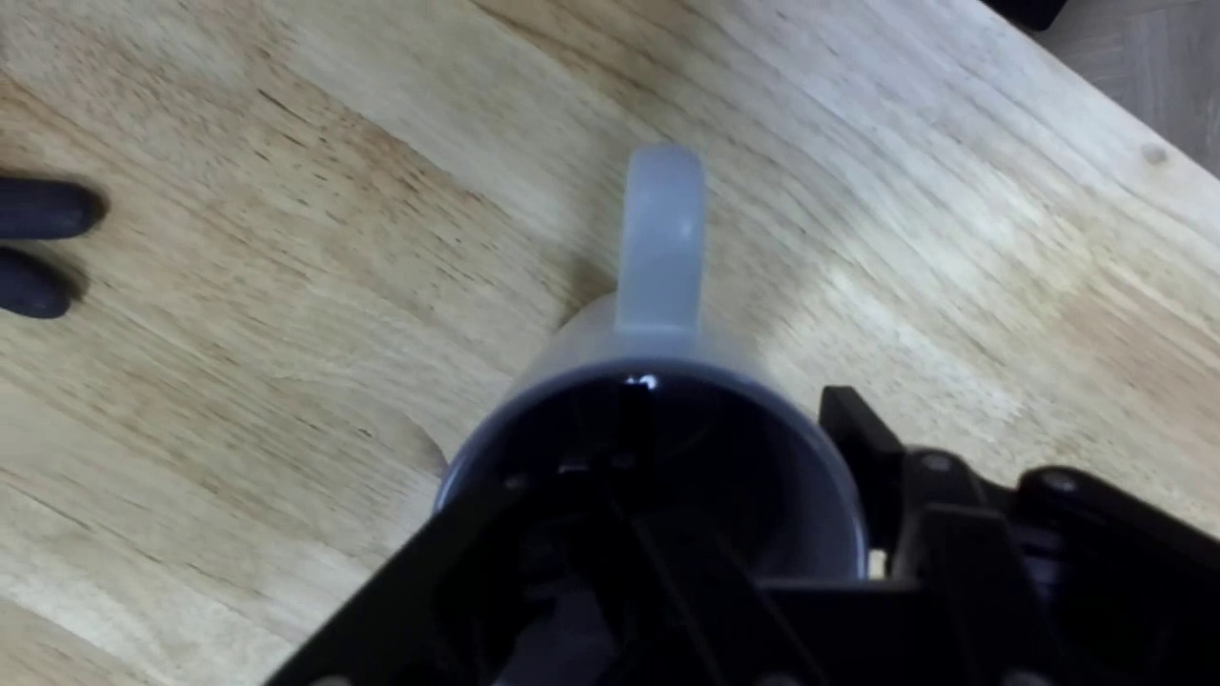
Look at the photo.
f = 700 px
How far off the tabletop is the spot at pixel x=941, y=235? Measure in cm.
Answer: It's 0.0 cm up.
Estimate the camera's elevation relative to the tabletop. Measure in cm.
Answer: It's 24.6 cm up.
